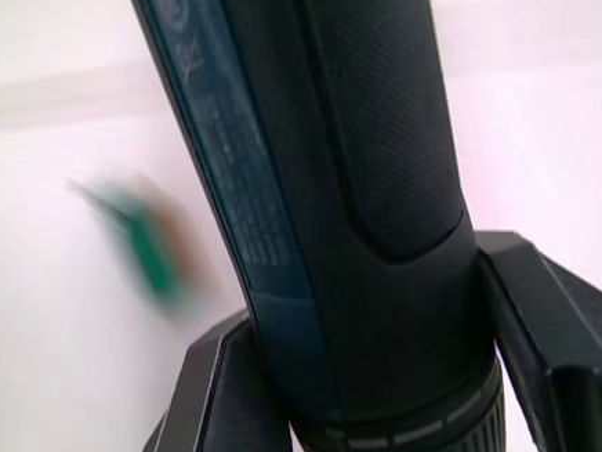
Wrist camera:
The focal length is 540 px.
### Distance, the spot at (488,419) to the spot at (274,259)? Give it in inches.
1.7 in.

### What's the straight distance from the spot at (517,270) over to the spot at (187,400)? Give it in inches.
1.9 in.

### How much distance lies between the spot at (452,441) and the spot at (496,278), point to point? Give it in inches.
1.0 in.

### distance camera the spot at (452,441)
Give it in inches.
3.0 in.

### Estimate depth: the spot at (517,270). Give it in inches.
2.8 in.

### What distance is the spot at (187,400) from the camera at? Give it in inches.
2.8 in.

### Give the depth of the spot at (496,278) relative to the camera. Give it in inches.
2.8 in.

### Estimate how far from the lens the spot at (274,325) is. Give it in inches.
2.9 in.

